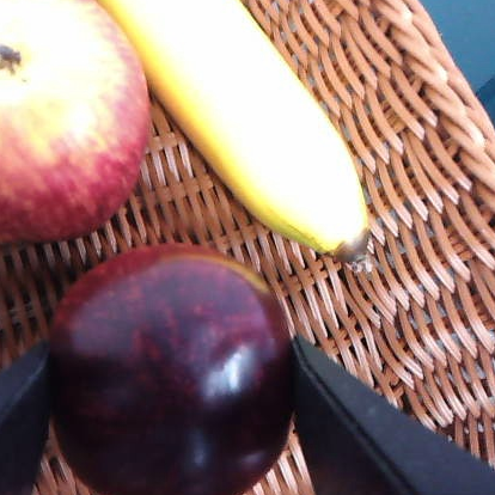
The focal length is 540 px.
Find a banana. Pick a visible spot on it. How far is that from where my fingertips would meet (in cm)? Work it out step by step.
Where the fingertips would meet: at (178, 354), depth ~ 12.3 cm
Banana: at (219, 77), depth ~ 16.3 cm
Ahead = object depth - fingertip depth = 16.3 - 12.3 = 4.0 cm
Right of the fingertips ~ 1.3 cm
Down from the fingertips ~ -7.4 cm
Straight-line distance = sqrt(ahead**2 + right**2 + down**2) = sqrt(4.0**2 + 1.3**2 + (-7.4)**2) = 8.5 cm
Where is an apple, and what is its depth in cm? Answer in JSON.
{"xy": [12, 95], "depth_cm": 12.6}
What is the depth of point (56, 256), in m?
0.183
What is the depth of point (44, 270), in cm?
18.2
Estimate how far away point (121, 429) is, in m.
0.100
